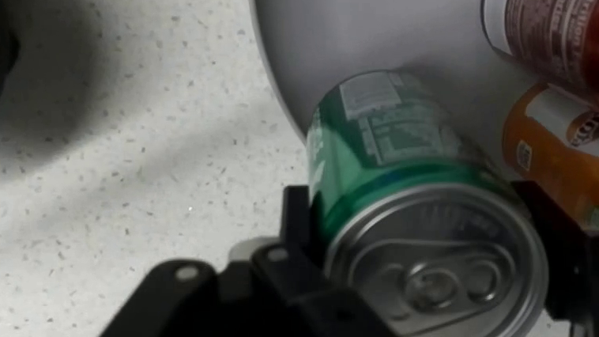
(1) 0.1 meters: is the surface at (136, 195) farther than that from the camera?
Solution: yes
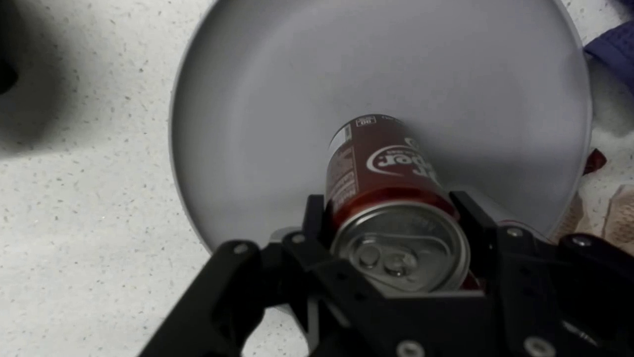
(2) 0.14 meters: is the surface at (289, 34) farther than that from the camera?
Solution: yes
